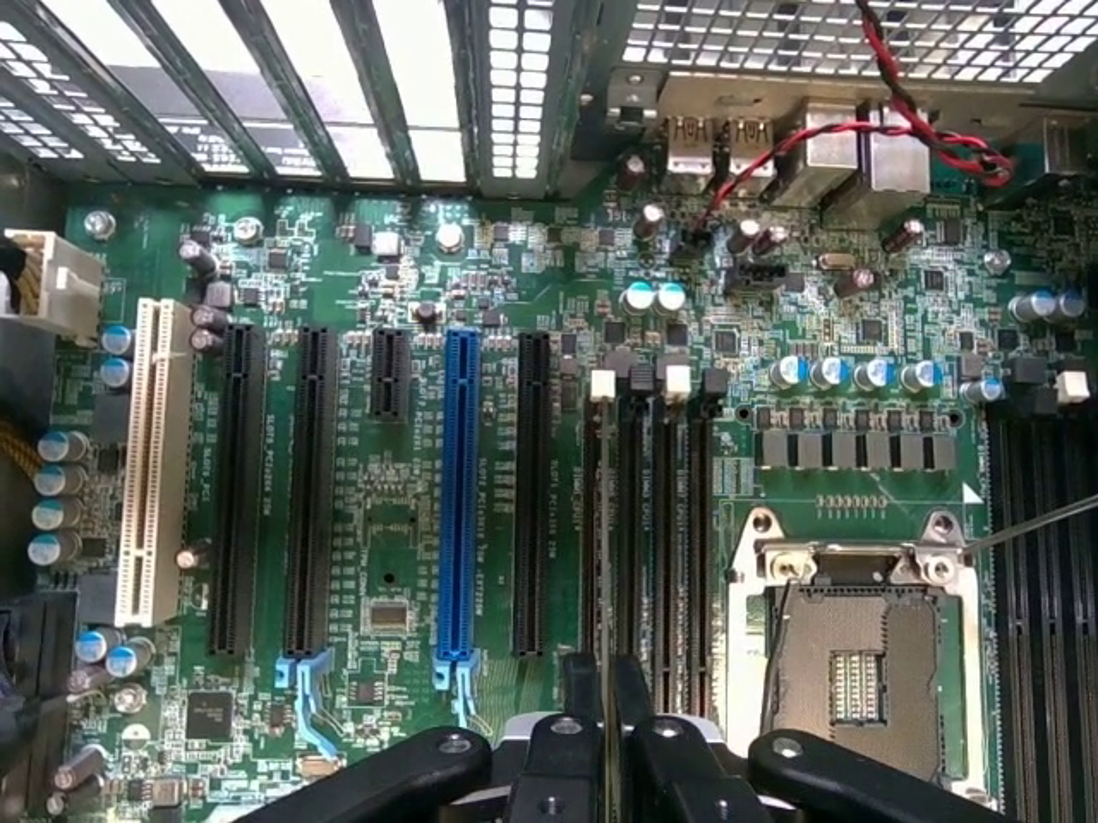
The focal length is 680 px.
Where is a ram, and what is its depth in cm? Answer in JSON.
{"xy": [601, 566], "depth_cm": 19.3}
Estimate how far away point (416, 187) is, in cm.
19.8
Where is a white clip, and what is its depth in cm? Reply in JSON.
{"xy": [601, 383], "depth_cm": 18.4}
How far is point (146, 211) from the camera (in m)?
0.195
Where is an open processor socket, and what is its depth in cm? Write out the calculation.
Pixel: (851, 662)
Edges: (726, 652), (980, 655)
Span in the image = √((980 − 726)² + (655 − 652)²) = 254 px
True span ≈ 7.8 cm
Depth = focal length × true span / span in the image = 680 × 7.8 / 254 = 20.9 cm
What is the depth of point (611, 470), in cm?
19.6
